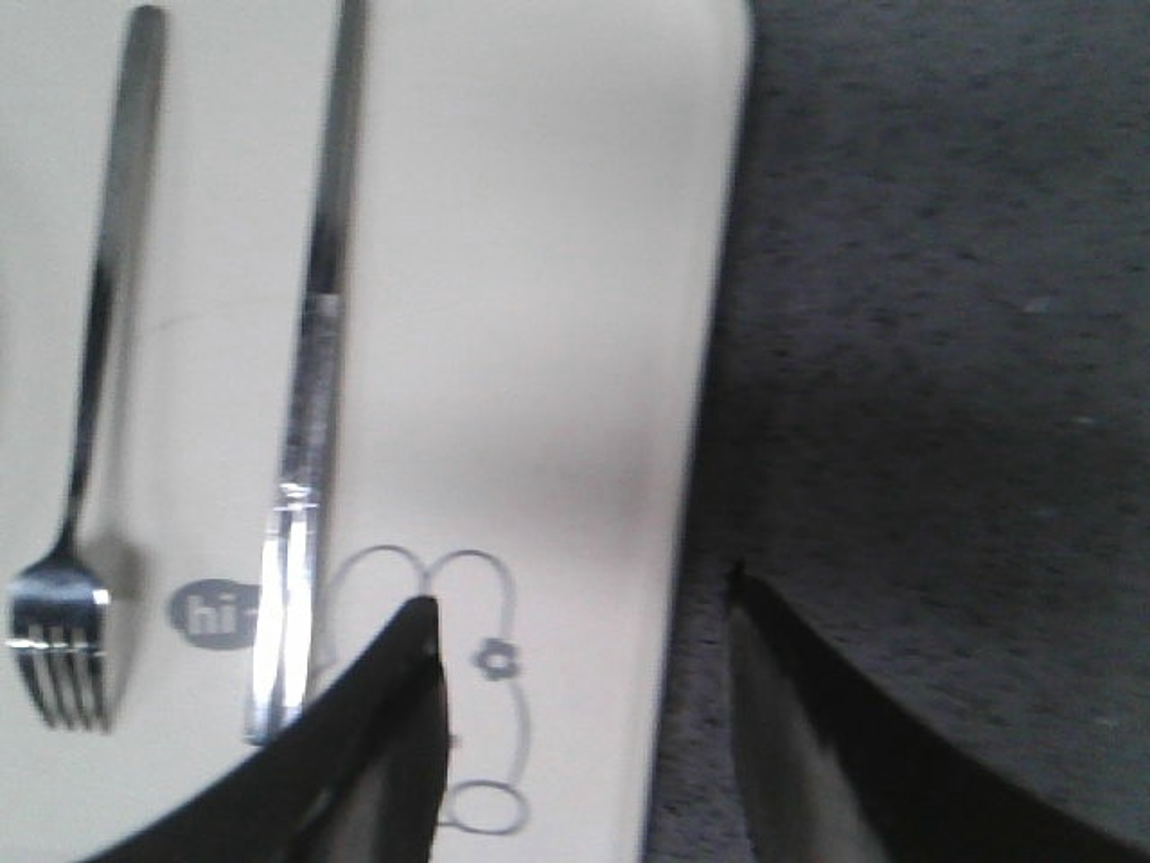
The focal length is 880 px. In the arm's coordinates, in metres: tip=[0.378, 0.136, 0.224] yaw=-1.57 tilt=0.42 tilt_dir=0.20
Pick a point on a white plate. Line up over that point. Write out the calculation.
White plate: pixel (545, 162)
Where the gripper would land: (625, 557)
Error right in the image ≈ -0.018 m
Error up in the image ≈ 0.101 m
Image right, in the arm's axes = (cos(yaw), sin(yaw)) = (cos(-1.57), sin(-1.57)) = (0.001, -1.000)
Image up, in the arm's axes = (-sin(yaw), cos(yaw)) = (1.000, 0.001)
Move = error right × image right + error up × image up = -0.018 × (0.001, -1.000) + 0.101 × (1.000, 0.001) = (0.101, 0.018) m
New position = tip + move = (0.378, 0.136) + (0.101, 0.018) = (0.479, 0.154) m
Length of the move = √(0.101² + 0.018²) = 0.103 m
Lined up before the move (within 0.02 m)? 0.103 ≥ 0.02, so no
